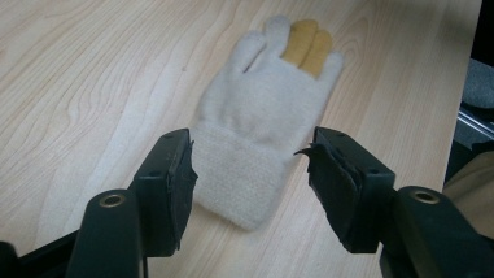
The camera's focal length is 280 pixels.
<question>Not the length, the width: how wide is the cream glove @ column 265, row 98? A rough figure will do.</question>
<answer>~0.08 m.</answer>
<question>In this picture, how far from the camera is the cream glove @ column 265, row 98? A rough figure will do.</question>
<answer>~0.20 m.</answer>
